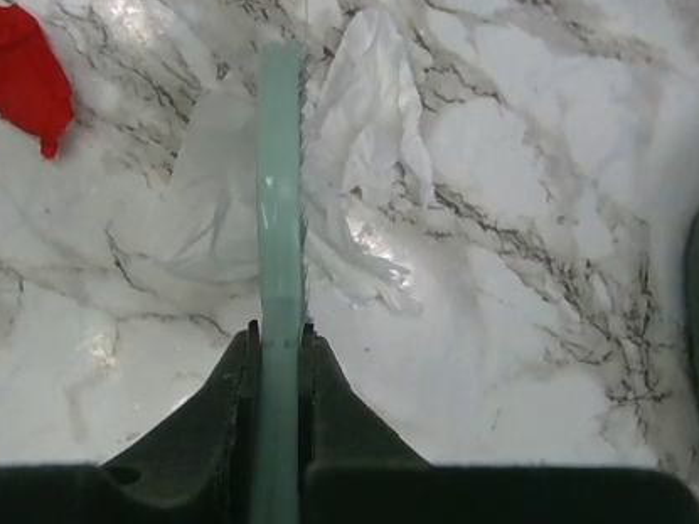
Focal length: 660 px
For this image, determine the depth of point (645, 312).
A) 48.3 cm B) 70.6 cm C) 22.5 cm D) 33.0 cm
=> D) 33.0 cm
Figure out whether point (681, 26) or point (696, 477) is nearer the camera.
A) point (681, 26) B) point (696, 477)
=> A) point (681, 26)
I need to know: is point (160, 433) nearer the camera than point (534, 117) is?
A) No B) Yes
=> B) Yes
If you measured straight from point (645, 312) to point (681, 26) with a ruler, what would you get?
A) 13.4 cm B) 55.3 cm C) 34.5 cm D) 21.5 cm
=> A) 13.4 cm
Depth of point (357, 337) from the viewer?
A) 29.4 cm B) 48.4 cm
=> A) 29.4 cm
